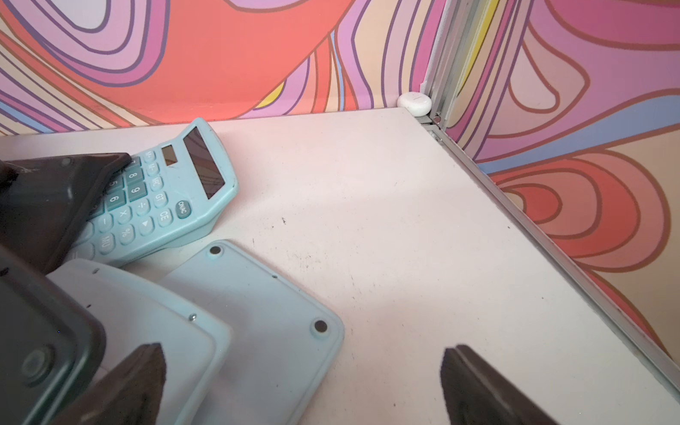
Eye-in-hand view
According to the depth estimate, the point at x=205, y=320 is 138 mm from the camera.
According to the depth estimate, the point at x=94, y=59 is 310 mm from the camera.
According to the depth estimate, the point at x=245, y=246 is 228 mm from the camera.
